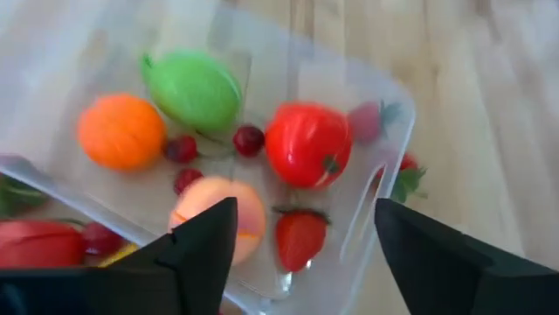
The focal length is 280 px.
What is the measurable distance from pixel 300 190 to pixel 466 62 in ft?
0.769

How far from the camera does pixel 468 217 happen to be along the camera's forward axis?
220 mm

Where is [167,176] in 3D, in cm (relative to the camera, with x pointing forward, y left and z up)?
(20.8, 8.5, -1.2)

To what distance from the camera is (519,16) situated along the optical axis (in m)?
0.338

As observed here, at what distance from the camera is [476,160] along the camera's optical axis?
24.3cm

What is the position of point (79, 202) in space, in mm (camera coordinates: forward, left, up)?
(195, 141, -29)

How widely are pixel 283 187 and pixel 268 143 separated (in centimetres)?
4.4

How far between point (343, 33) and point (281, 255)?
0.771 ft

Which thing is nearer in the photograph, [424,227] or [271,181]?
[424,227]

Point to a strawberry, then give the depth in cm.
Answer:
(297, 238), 17.1 cm

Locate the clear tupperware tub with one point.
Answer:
[261, 114]

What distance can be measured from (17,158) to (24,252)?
0.096 metres

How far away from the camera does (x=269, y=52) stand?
27.1cm

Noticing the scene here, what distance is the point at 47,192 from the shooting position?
0.191m

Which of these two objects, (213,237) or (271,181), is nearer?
(213,237)

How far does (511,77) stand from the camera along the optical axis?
0.291m

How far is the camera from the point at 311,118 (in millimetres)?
179

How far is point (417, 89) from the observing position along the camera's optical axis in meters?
0.271

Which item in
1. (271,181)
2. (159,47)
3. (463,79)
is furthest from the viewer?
(463,79)
